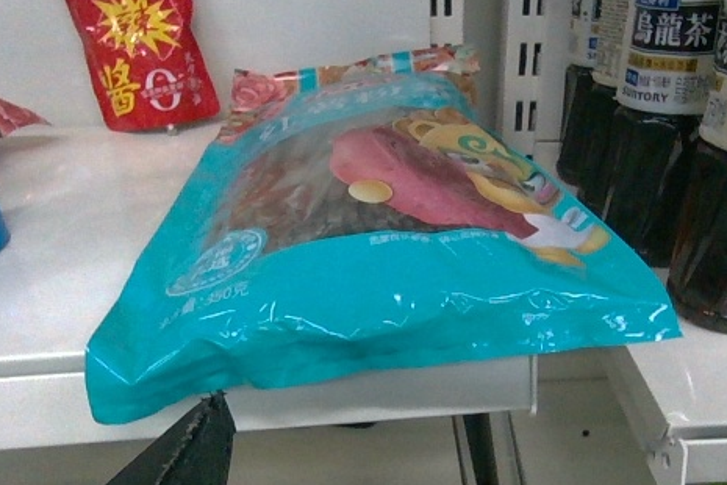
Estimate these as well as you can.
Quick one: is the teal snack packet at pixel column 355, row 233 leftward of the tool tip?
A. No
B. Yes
B. Yes
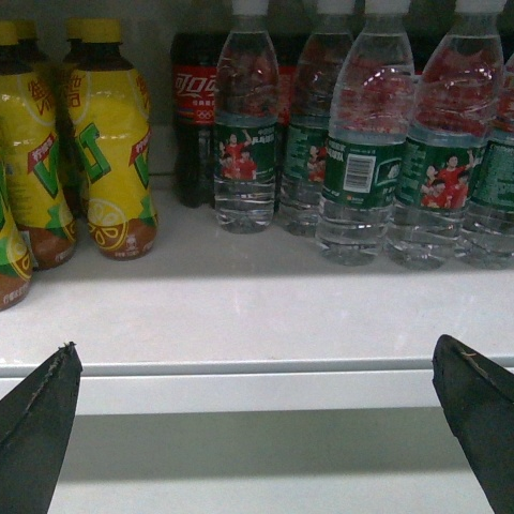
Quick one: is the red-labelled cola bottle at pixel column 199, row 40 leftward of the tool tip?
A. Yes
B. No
A. Yes
